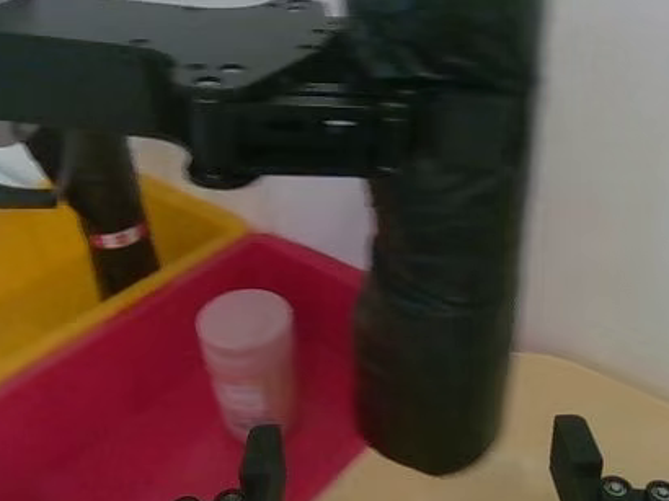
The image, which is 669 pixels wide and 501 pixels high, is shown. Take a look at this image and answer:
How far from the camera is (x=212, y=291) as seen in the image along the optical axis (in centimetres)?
42.4

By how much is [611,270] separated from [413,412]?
15.6cm

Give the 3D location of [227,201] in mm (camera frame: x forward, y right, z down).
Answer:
(472, -76, -34)

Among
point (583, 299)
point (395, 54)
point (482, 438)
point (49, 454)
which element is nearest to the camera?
point (395, 54)

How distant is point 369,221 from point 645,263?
16.0 cm

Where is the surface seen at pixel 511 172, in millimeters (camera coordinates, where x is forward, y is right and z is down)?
(157, 44, -19)

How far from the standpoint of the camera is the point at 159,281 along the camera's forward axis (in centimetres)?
40.5

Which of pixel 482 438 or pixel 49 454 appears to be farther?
pixel 49 454

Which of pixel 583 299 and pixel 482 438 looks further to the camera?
pixel 583 299

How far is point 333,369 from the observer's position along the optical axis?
0.43m

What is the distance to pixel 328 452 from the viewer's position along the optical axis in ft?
1.21

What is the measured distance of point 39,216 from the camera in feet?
1.71

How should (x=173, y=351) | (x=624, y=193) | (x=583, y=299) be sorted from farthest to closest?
(x=173, y=351) → (x=583, y=299) → (x=624, y=193)

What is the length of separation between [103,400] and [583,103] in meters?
0.30

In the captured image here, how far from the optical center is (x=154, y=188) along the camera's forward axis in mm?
509

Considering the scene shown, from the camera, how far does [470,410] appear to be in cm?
18.4

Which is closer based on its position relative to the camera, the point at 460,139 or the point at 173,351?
the point at 460,139

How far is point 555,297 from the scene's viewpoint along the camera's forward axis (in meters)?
0.32

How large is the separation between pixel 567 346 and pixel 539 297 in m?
0.03

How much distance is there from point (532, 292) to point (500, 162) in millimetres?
190

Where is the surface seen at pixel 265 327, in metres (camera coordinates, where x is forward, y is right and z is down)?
(0.343, -0.036, 0.041)

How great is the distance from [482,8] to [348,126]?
0.128 feet

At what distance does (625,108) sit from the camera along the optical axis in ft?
0.84
